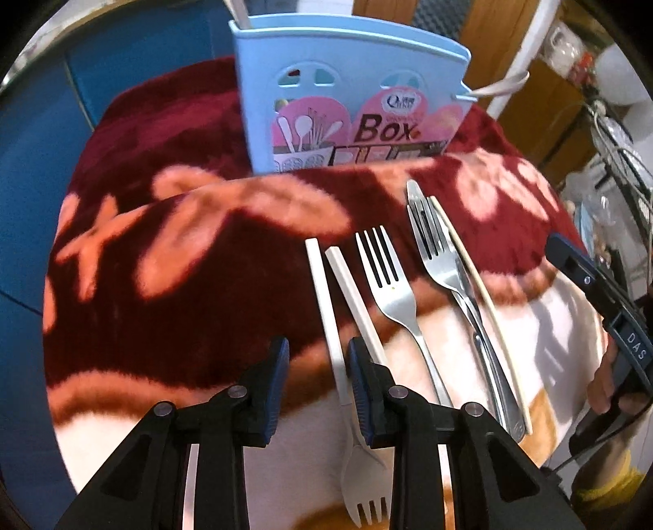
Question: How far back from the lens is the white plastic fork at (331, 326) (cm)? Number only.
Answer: 12.3

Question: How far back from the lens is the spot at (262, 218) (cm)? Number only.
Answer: 14.7

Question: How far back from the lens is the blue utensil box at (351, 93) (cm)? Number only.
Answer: 11.9

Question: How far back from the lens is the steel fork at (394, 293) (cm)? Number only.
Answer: 13.8

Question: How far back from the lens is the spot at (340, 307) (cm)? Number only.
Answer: 13.2

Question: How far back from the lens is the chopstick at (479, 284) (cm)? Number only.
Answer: 14.1

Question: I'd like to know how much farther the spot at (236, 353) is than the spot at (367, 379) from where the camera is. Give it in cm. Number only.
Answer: 3.0

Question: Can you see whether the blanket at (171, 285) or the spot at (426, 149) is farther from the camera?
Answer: spot at (426, 149)

